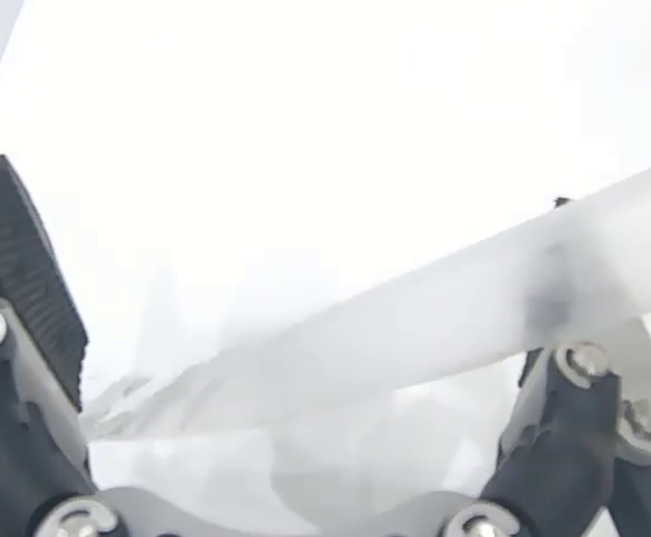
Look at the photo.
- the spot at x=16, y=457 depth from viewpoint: 6.9 centimetres.
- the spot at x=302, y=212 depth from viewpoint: 20.8 centimetres.
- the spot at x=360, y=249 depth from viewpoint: 20.0 centimetres.
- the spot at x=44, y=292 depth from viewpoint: 10.3 centimetres.
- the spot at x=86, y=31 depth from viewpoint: 26.3 centimetres.
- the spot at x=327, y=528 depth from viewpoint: 17.5 centimetres.
